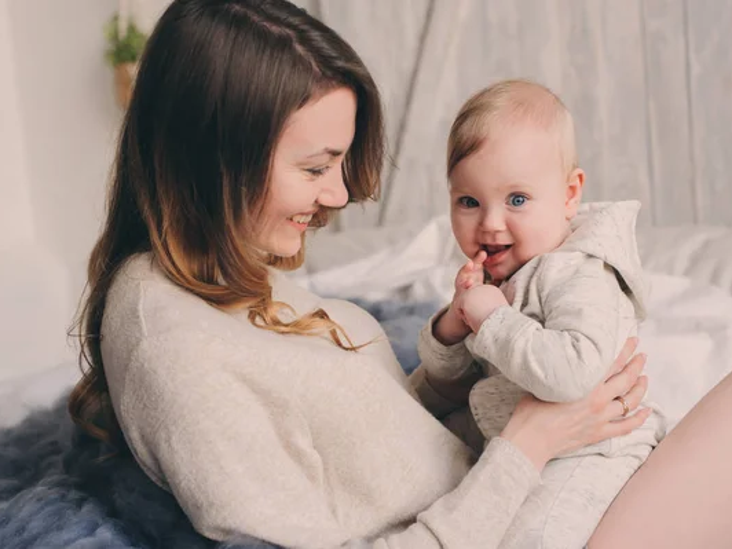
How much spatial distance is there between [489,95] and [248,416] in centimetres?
56

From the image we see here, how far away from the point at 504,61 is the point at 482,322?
82.1 inches

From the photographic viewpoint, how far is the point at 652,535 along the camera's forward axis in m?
1.25

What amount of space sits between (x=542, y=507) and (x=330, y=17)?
2543 millimetres

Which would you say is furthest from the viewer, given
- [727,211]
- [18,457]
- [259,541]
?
[727,211]

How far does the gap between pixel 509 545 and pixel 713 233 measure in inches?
59.4

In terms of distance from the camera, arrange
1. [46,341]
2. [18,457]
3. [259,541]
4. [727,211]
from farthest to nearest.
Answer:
[46,341], [727,211], [18,457], [259,541]

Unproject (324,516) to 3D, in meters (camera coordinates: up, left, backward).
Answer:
(-0.29, 0.05, -1.19)

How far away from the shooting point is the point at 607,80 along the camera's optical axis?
120 inches

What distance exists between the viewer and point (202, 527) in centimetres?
115

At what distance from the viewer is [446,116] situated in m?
3.37

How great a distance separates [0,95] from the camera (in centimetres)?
377

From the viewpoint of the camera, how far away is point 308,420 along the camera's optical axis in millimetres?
1228

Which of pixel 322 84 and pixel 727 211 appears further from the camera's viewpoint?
pixel 727 211

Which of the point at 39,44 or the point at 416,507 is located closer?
the point at 416,507

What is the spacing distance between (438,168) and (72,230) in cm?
155

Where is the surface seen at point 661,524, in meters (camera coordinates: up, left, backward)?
(-0.32, -0.37, -1.25)

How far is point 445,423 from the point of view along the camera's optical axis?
1.56 meters

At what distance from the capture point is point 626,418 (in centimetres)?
134

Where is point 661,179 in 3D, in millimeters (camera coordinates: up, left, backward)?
(291, -904, -3029)

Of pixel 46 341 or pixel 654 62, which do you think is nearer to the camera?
pixel 654 62

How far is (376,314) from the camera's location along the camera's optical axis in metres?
2.23

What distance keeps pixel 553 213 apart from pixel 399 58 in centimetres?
214
